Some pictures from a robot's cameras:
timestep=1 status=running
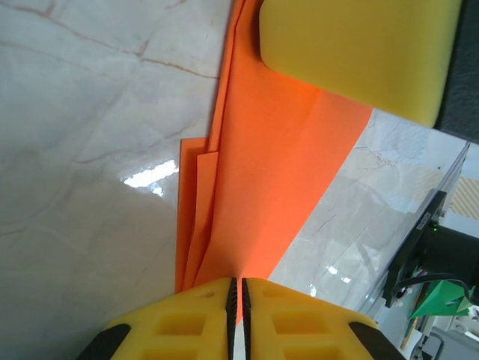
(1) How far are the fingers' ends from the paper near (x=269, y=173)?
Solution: 3.9 centimetres
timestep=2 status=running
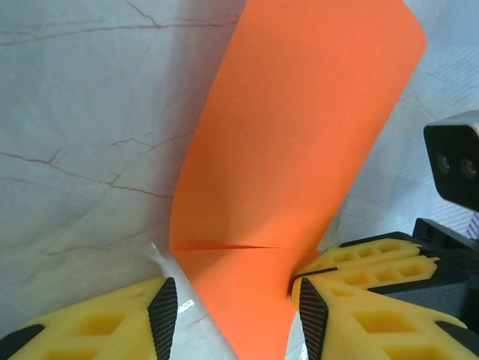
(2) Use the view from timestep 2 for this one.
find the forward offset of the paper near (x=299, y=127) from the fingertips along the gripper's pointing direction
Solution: 3.9 centimetres
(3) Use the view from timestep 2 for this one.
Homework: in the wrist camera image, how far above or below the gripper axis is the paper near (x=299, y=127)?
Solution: Up by 4.2 centimetres
